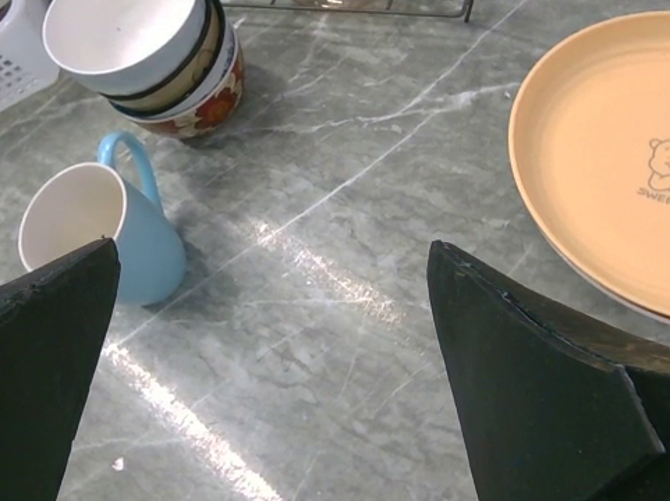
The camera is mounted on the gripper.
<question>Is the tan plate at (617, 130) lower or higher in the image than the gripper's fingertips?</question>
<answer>higher</answer>
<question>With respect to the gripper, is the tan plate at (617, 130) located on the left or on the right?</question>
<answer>right</answer>
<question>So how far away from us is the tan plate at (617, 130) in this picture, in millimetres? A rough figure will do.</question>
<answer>342</answer>
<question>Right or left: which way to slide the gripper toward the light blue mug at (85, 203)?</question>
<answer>left</answer>
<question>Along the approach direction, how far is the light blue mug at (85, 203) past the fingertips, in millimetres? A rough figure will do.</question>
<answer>156</answer>
